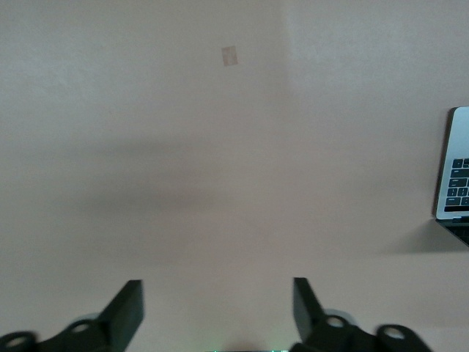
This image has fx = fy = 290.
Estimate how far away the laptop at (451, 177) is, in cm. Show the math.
True size ≈ 21.9 cm
Edges: (451, 109), (451, 232)
Size in pixels = 232 - 109 = 123 px
Depth = focal length * true size / size in pixels = 290 * 21.9 / 123 = 51.6 cm
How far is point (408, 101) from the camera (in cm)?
48.2
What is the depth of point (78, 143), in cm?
52.1
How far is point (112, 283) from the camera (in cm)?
61.1
